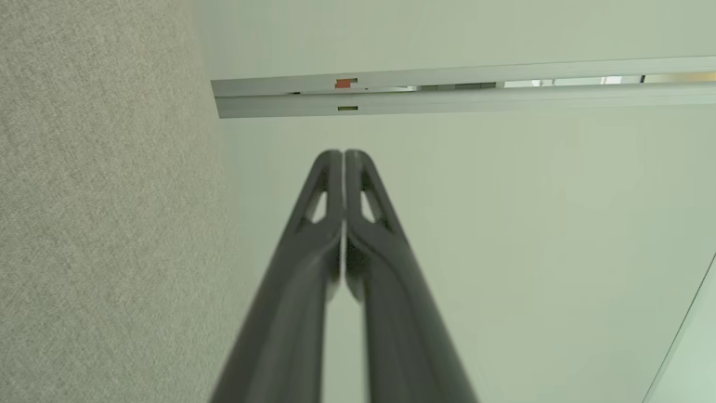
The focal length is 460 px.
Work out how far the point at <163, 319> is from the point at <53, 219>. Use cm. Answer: 13.2
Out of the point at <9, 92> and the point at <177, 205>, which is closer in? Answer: point at <9, 92>
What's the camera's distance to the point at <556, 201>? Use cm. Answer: 94.0
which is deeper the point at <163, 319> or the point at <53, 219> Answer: point at <163, 319>
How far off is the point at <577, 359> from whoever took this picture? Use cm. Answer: 128.9
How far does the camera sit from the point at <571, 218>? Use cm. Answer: 97.1
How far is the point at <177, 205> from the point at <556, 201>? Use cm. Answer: 81.0
